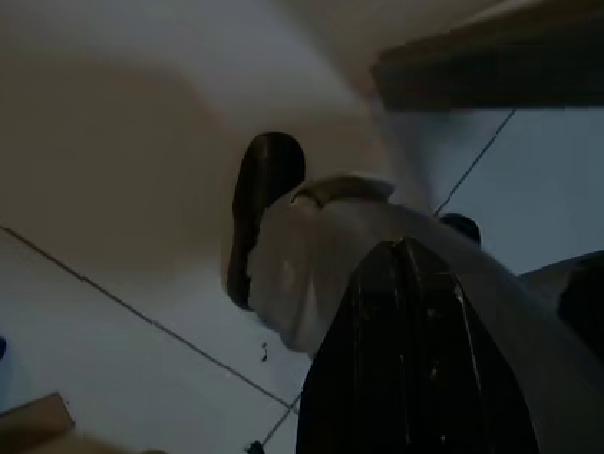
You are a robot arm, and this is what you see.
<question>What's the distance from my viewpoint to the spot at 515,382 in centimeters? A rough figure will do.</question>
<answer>8 centimeters</answer>
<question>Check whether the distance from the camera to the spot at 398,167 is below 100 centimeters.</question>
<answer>Yes</answer>
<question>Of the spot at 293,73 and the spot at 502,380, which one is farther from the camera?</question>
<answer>The spot at 293,73</answer>
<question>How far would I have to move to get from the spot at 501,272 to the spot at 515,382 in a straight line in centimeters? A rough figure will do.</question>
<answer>9 centimeters</answer>
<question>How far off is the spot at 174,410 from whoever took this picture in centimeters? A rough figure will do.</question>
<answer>69 centimeters</answer>
